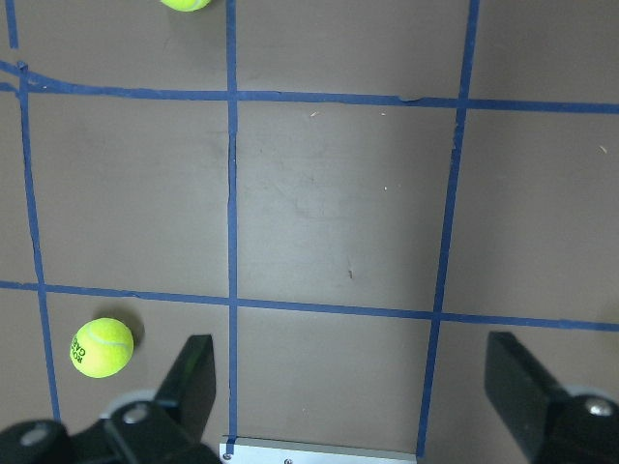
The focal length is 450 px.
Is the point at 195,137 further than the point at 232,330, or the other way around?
the point at 232,330

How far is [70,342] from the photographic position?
0.573 m

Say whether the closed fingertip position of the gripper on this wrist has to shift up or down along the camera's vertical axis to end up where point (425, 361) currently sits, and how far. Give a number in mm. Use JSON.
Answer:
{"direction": "down", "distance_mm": 118}

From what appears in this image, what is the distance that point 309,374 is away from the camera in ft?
1.829

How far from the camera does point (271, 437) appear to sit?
58.5 cm

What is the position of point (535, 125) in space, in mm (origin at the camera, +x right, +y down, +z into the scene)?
(223, -108, 463)

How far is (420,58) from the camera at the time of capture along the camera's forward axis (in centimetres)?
45.5

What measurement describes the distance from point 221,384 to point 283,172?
28.2 cm

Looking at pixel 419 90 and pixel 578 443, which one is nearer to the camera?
pixel 578 443

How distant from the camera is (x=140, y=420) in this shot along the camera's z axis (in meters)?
0.096

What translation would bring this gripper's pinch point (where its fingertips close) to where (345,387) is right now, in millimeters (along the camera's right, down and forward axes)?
(23, 155, 399)

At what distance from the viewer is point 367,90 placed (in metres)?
0.467

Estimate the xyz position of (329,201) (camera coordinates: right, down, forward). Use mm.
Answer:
(13, -32, 500)

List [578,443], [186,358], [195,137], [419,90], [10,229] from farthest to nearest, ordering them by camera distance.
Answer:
[10,229] > [195,137] > [419,90] > [186,358] > [578,443]

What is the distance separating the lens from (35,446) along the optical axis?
0.088m

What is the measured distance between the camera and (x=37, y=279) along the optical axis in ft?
1.815

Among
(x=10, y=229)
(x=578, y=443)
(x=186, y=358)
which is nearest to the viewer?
(x=578, y=443)

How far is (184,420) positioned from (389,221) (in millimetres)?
408

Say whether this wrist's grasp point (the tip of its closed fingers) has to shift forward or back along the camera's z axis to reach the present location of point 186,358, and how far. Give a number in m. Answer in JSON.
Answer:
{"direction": "back", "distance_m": 0.033}

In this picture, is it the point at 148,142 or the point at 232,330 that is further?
the point at 232,330

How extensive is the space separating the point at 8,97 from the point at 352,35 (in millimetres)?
383

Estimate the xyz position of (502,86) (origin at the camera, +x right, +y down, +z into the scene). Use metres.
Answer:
(0.187, -0.145, 0.456)

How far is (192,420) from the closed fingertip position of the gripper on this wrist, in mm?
61

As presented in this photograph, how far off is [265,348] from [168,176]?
9.21 inches

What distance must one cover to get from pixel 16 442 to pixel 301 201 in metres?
0.422

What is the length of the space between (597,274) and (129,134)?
0.538 m

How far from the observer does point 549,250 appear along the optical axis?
0.494m
